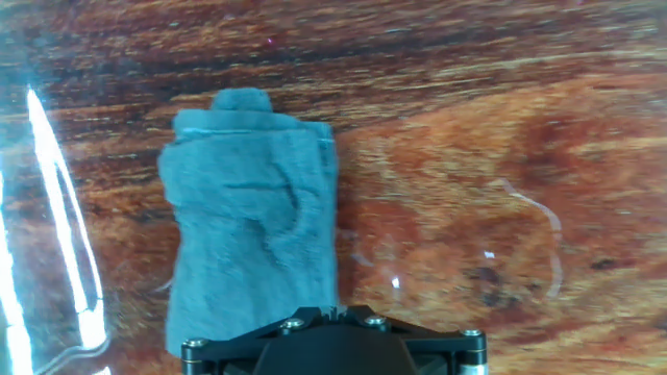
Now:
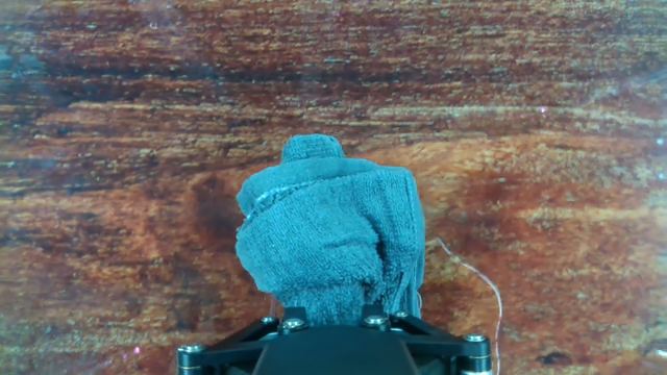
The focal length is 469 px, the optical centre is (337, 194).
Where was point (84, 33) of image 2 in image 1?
[169, 31]
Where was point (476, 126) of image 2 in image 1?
[529, 76]
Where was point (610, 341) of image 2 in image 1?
[648, 246]
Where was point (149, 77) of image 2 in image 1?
[235, 66]
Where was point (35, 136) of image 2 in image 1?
[148, 130]
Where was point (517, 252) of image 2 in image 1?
[570, 183]
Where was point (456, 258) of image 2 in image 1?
[518, 194]
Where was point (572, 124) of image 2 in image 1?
[614, 65]
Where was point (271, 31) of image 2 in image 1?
[335, 9]
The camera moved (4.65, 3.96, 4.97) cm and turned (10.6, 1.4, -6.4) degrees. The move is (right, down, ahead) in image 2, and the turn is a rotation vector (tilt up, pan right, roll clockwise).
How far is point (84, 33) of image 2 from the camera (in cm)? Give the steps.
Same point in image 1: (169, 31)
Lens distortion: small
Corrected for the turn = (169, 31) rotated by (-10.6, -1.4, 6.4) degrees = (178, 105)
Disparity in x = 178 − 84 = 94 px
Pixels from centre = 178 − 337 = -159 px
Depth = (focal length × move right − pixels from centre × move ahead) ÷ disparity = (469 × 4.65 − (-159) × 4.97) ÷ 94 = (2180.85 − (-790.23)) ÷ 94 = 2971.08 ÷ 94 = 31.6 cm
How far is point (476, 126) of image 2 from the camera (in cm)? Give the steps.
Same point in image 1: (529, 76)
Lens distortion: small
Corrected for the turn = (529, 76) rotated by (-10.6, -1.4, 6.4) degrees = (518, 186)
Disparity in y = 186 − 126 = 60 px
Pixels from centre = 186 − 194 = -8 px
Depth = (focal length × move down − pixels from centre × move ahead) ÷ disparity = (469 × 3.96 − (-8) × 4.97) ÷ 60 = (1857.24 − (-39.76)) ÷ 60 = 1897 ÷ 60 = 31.6 cm
